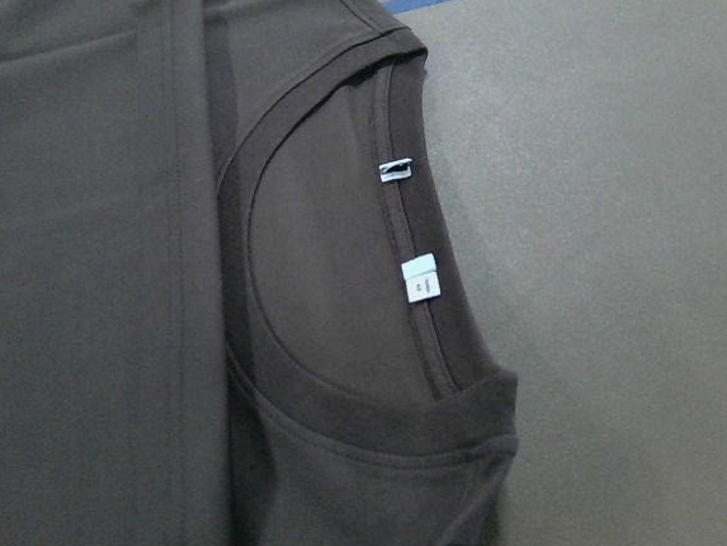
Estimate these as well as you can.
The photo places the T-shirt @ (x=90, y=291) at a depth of 25 cm.
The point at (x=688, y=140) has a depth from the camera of 24 cm.
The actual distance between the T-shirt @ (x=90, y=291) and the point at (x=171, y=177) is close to 6 cm.
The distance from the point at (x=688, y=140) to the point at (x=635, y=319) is 8 cm.
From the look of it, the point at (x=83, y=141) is 29 cm from the camera.
